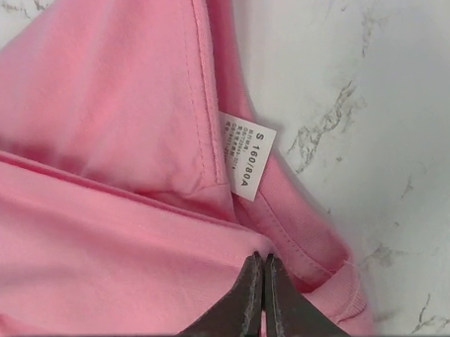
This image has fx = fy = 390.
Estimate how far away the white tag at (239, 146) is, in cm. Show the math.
Real size ~ 2.6 cm
Edges: (229, 179), (248, 121)
Apparent size = sqrt((248 - 229)**2 + (179 - 121)**2) = 61 px
Depth = focal length * real size / apparent size = 390 * 2.6 / 61 = 16.6 cm
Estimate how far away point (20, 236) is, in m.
0.20
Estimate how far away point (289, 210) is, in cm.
16.0
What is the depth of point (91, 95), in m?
0.18
